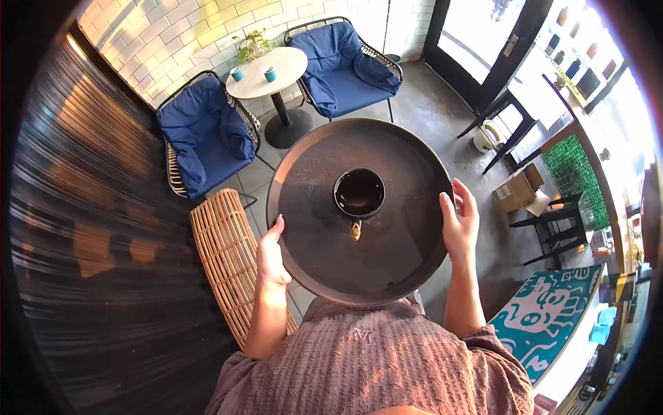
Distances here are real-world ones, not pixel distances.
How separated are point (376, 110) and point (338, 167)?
1.494 m

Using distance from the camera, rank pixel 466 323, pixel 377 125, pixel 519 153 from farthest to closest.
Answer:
pixel 519 153 > pixel 377 125 > pixel 466 323

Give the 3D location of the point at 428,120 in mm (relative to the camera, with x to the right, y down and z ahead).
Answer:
(861, -859, 1684)

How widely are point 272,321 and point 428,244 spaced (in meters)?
0.317

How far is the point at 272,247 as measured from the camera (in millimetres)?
348

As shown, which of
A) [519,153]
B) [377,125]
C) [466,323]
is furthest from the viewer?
[519,153]

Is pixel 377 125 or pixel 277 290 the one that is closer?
pixel 277 290

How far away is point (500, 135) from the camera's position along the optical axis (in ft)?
5.025

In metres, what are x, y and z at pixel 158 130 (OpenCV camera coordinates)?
(-1.304, -0.618, 1.077)

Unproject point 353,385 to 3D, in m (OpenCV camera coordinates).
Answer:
(0.019, 0.172, 0.162)

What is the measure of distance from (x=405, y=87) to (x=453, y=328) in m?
2.092

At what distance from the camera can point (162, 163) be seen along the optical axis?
1.120m

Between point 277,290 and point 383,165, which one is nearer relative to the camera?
point 277,290

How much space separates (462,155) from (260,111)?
1.912 m

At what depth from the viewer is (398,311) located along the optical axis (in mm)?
356

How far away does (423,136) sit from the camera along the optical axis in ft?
5.527

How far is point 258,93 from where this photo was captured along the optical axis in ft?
3.583

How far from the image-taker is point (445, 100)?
1.676 meters

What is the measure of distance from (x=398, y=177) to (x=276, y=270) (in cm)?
27.4

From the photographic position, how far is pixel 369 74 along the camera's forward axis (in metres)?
1.287

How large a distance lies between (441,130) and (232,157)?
175.2 centimetres

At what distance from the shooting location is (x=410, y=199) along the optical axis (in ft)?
1.225
